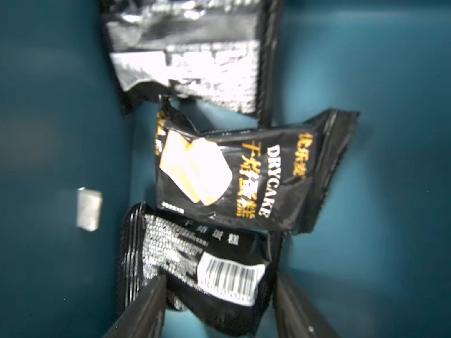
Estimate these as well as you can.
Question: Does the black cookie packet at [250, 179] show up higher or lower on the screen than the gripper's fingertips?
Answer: higher

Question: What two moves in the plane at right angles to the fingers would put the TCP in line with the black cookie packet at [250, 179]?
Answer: right 14 millimeters; up 50 millimeters

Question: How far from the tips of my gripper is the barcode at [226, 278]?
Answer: 15 millimeters

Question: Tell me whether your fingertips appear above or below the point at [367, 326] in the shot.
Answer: above

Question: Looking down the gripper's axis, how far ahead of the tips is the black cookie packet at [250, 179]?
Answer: 10 millimeters

